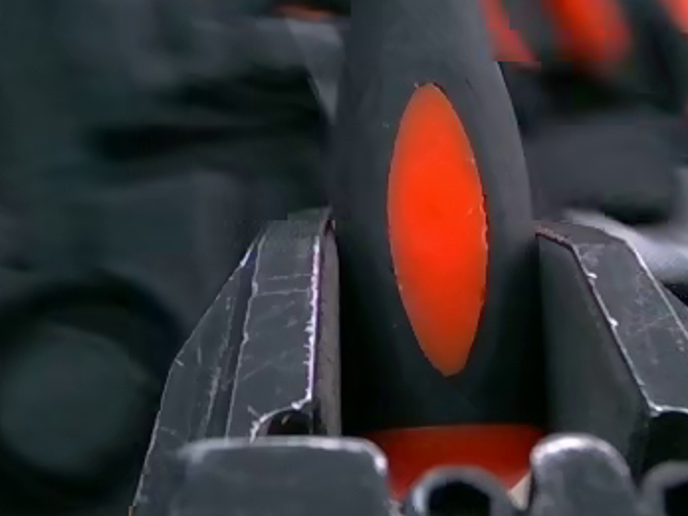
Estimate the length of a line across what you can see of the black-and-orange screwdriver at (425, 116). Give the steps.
Real span ≈ 2.0 cm
Edge pixels: (336, 122), (512, 111)
Apparent span = √((512 − 336)² + (122 − 111)²) = 176 px
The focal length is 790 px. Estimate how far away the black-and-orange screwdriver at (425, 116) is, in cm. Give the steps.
Depth = focal length × real span / apparent span = 790 × 2.0 / 176 = 9.0 cm
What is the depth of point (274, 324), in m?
0.07
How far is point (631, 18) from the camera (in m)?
0.24
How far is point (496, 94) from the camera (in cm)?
8.9
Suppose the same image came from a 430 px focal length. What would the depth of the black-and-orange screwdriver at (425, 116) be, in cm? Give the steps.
Depth = focal length × real span / apparent span = 430 × 2.0 / 176 = 4.9 cm
